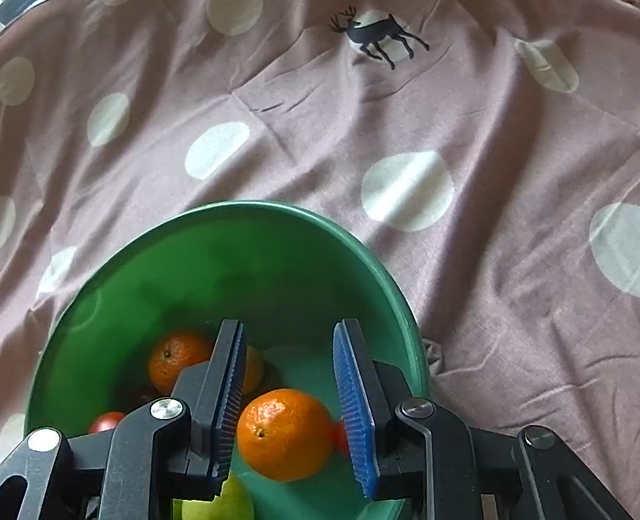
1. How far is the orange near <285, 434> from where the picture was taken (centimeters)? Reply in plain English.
From the lens, the orange near <285, 434> is about 16.5 centimetres away.
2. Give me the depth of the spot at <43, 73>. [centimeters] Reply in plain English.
In camera coordinates, the spot at <43, 73> has a depth of 41.0 centimetres.
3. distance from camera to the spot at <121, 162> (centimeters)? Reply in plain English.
Relative to the camera, the spot at <121, 162> sits at a depth of 39.5 centimetres.
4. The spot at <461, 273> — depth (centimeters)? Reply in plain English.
From the lens, the spot at <461, 273> is about 22.2 centimetres away.
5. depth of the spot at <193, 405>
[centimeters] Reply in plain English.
The spot at <193, 405> lies at roughly 8.3 centimetres from the camera.
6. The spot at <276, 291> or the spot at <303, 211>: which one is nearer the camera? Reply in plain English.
Of the spot at <303, 211> and the spot at <276, 291>, the one nearer the lens is the spot at <303, 211>.
